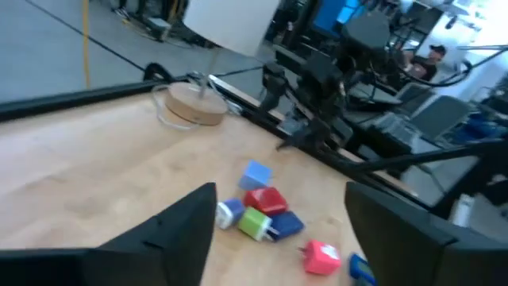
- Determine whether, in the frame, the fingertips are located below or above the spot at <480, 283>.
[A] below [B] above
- [B]
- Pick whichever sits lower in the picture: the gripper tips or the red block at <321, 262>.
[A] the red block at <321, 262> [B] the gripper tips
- [A]
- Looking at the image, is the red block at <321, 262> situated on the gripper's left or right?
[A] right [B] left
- [A]
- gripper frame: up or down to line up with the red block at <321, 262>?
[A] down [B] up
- [A]
